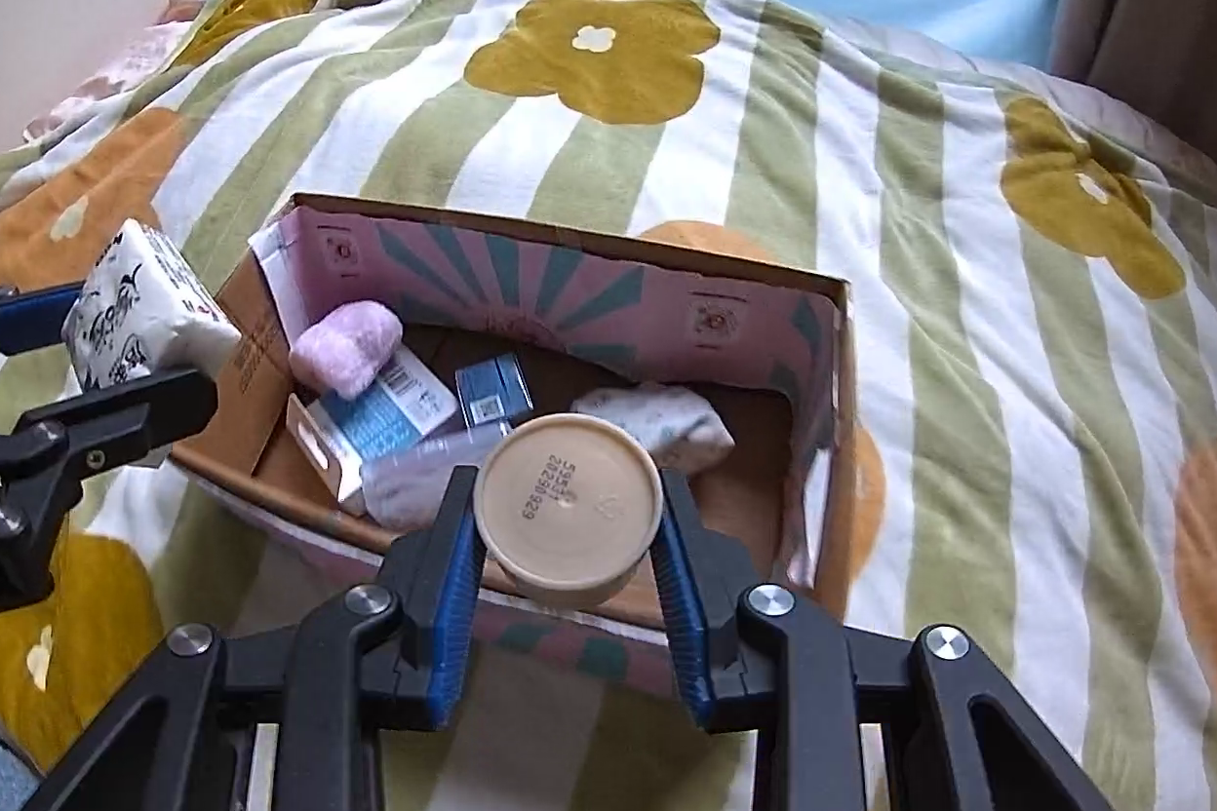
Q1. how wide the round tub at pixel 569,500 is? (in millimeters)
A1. Approximately 34 millimeters.

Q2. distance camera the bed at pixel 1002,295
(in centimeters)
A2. Approximately 37.2 centimeters.

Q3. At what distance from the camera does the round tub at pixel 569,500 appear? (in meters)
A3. About 0.105 meters from the camera.

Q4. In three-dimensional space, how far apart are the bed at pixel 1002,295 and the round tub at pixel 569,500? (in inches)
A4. roughly 17.2 inches

